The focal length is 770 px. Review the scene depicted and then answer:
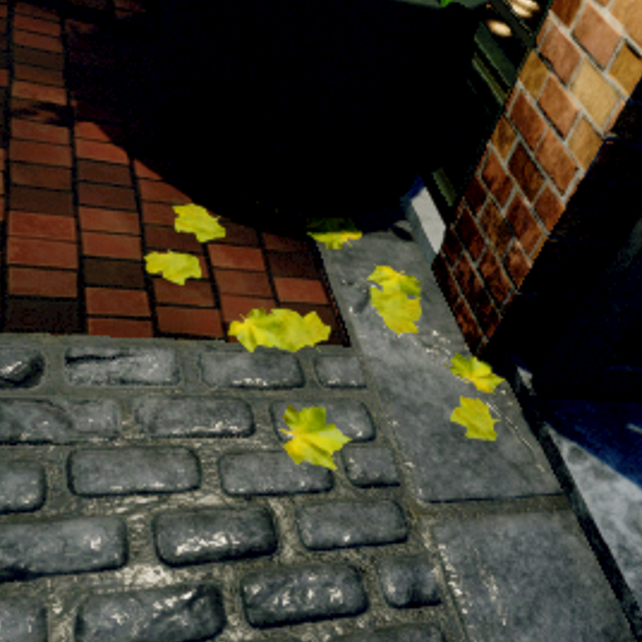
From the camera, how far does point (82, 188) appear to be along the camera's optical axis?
8.90 feet

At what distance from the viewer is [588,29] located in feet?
6.90

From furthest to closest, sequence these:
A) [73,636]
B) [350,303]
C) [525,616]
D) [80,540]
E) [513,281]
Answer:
[350,303], [513,281], [525,616], [80,540], [73,636]

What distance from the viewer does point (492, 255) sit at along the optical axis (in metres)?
2.50

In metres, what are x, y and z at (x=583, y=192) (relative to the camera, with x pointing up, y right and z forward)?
(0.36, 0.75, 2.12)

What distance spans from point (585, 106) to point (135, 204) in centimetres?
149

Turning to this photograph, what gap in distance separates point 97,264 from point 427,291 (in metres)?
1.10

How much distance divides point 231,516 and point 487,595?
678 millimetres

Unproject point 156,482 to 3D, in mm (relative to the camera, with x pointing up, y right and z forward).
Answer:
(-397, -377, 1895)

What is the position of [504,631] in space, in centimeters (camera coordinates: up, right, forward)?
(-78, 46, 180)

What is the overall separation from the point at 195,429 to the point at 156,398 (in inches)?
5.3

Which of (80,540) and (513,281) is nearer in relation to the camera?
(80,540)

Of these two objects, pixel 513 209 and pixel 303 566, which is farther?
pixel 513 209

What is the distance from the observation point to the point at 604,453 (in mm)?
2290

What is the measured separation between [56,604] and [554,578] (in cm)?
122

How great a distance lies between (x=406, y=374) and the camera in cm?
242

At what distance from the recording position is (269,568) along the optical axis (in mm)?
1789

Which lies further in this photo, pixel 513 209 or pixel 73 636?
pixel 513 209

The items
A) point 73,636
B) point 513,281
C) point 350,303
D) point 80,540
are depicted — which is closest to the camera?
point 73,636

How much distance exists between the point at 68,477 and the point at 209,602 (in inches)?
17.5

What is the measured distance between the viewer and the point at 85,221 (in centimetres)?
258

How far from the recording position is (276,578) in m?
1.77

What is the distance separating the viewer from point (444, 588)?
186 centimetres
